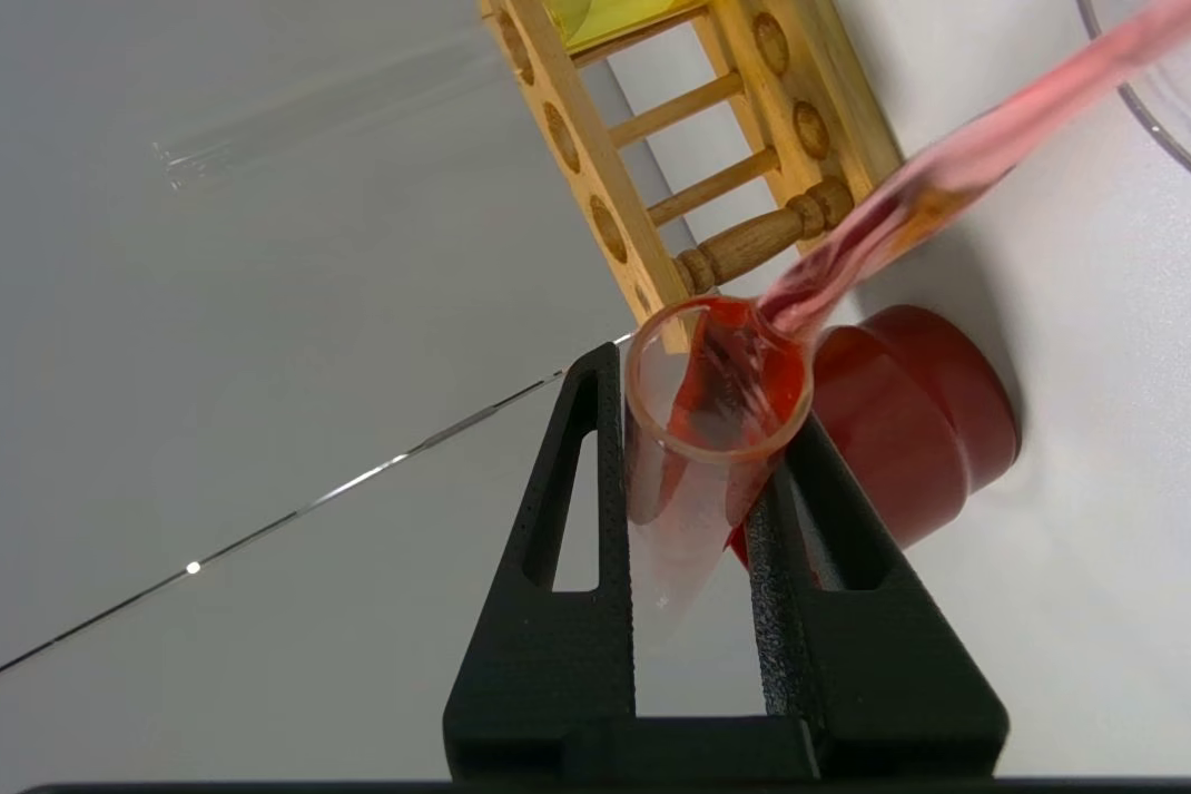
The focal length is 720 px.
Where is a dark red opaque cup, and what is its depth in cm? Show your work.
Location: (914, 413)
Edge pixels: (861, 324), (968, 494)
Apparent size = sqrt((968 - 861)^2 + (494 - 324)^2) = 201 px
Physical size ≈ 6.5 cm
Depth = focal length * physical size / apparent size = 720 * 6.5 / 201 = 23.3 cm
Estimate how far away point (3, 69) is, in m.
0.362
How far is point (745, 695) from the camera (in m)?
0.466
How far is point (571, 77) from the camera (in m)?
0.199
